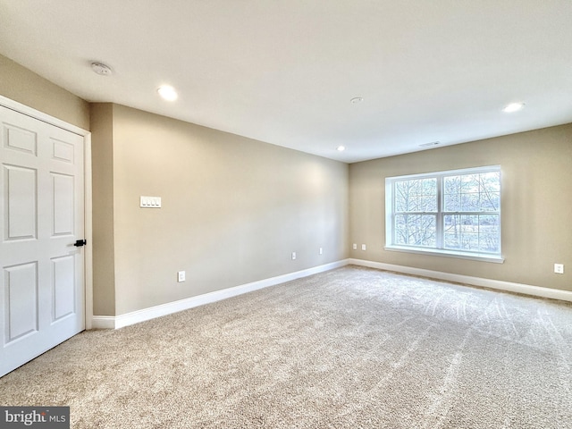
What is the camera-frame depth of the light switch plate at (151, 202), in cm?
269.1
